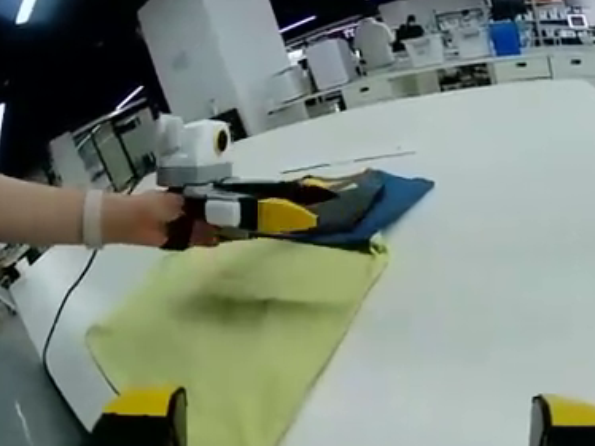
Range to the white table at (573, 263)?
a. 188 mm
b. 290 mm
a.
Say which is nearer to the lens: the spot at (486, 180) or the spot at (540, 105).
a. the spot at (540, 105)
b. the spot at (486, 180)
b.
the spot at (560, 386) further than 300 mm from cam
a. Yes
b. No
b.
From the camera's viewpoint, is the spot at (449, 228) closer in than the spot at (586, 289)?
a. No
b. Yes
a.
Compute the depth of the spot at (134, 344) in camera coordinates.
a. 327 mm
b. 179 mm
a.
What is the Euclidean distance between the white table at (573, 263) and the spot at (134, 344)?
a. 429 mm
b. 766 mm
a.
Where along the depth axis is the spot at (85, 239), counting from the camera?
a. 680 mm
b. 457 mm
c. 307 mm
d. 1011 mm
c.
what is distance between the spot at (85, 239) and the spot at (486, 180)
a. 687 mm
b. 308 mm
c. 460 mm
c.
